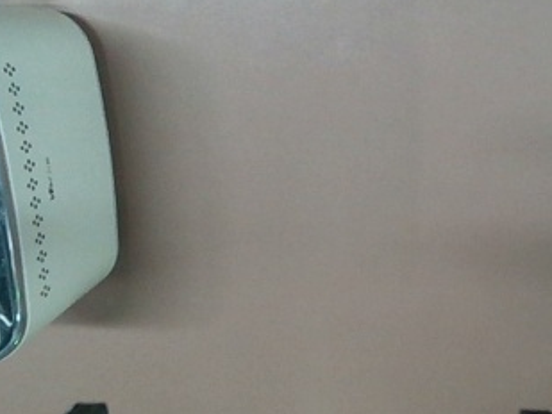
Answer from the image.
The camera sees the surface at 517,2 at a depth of 53.9 cm.
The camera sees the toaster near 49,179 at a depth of 52.3 cm.
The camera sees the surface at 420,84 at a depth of 57.1 cm.
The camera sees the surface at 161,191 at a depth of 64.1 cm.
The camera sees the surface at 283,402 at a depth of 67.2 cm.
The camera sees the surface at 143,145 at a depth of 63.4 cm.
